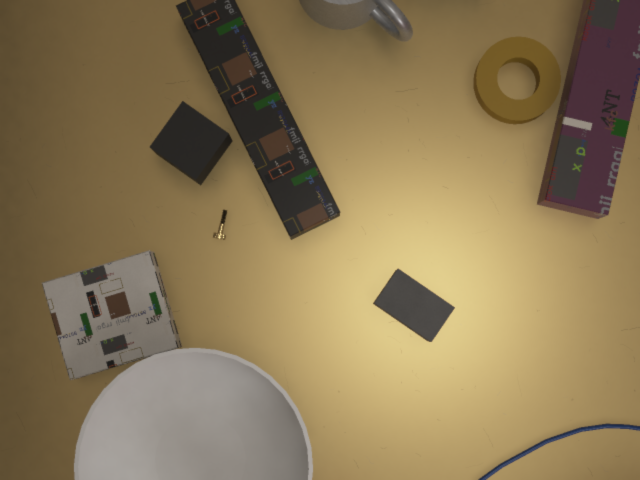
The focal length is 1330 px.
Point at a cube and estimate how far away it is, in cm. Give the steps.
Position in the image: (191, 143)
Endpoints: (165, 124), (217, 161)
Span in the image = √((217 - 165)² + (161 - 124)²) = 64 px
Real span ≈ 4.8 cm
Depth = focal length · real span / span in the image = 1330 · 4.8 / 64 = 99.8 cm
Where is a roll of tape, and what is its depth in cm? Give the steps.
Position in the image: (525, 56)
Endpoints: (485, 111), (547, 49)
Span in the image = √((547 - 485)² + (111 - 49)²) = 88 px
Real span ≈ 6.6 cm
Depth = focal length · real span / span in the image = 1330 · 6.6 / 88 = 99.8 cm
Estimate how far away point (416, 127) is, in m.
1.015
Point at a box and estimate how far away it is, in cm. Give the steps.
Position in the image: (259, 114)
Endpoints: (233, 123), (283, 98)
Span in the image = √((283 - 233)² + (123 - 98)²) = 56 px
Real span ≈ 4.1 cm
Depth = focal length · real span / span in the image = 1330 · 4.1 / 56 = 97.4 cm
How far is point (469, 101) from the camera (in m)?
1.016
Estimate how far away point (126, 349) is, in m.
0.975
